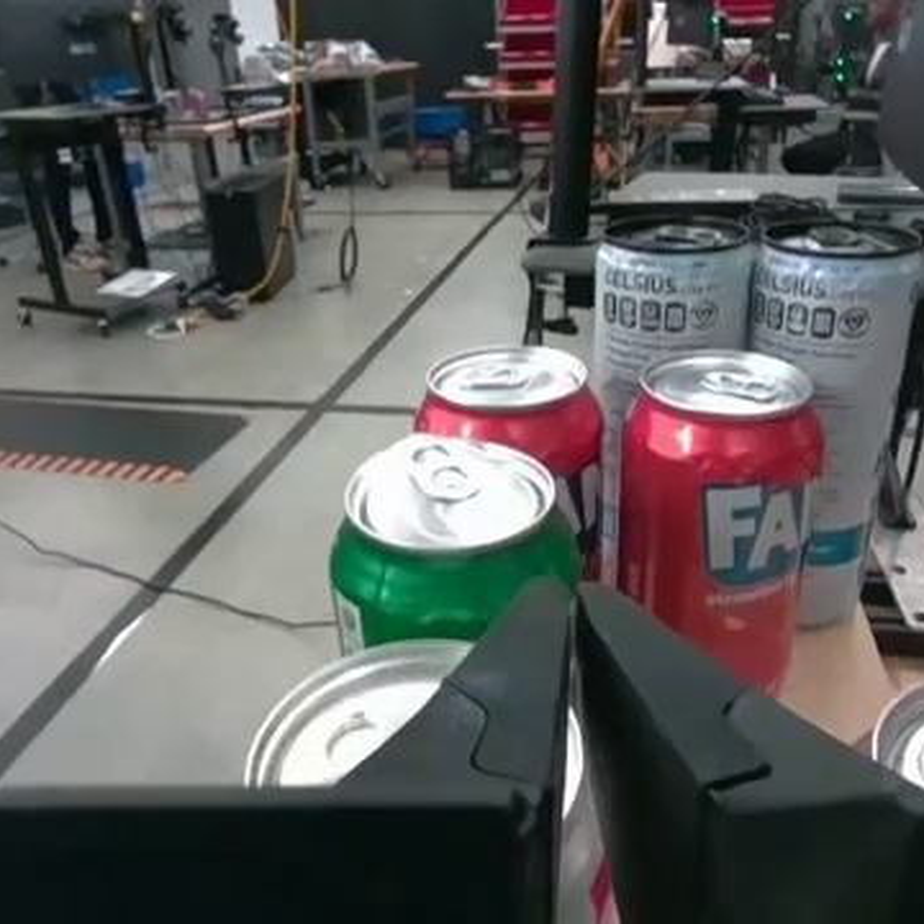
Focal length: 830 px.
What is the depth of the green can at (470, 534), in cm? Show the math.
True size ≈ 5.8 cm
Edge pixels: (330, 549), (570, 524)
Size in pixels = √((570 − 330)² + (549 − 524)²) = 241 px
Distance = focal length × true size / size in pixels = 830 × 5.8 / 241 = 20.0 cm
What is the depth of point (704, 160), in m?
3.64
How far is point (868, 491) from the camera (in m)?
0.31
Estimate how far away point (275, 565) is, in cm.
213.1
